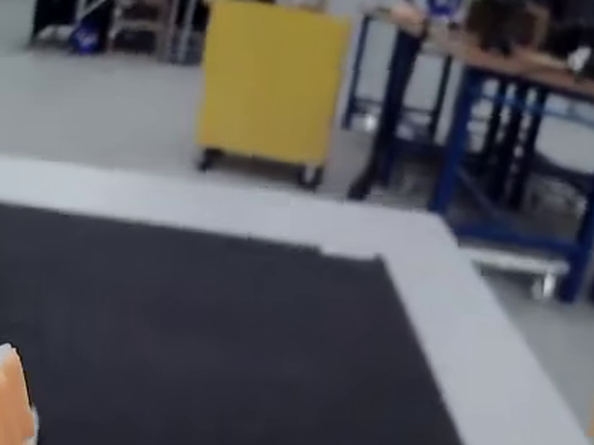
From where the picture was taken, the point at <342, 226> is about 106.5 centimetres away.
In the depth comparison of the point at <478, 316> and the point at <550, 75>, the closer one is the point at <478, 316>.
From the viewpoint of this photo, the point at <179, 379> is 59.5 centimetres away.
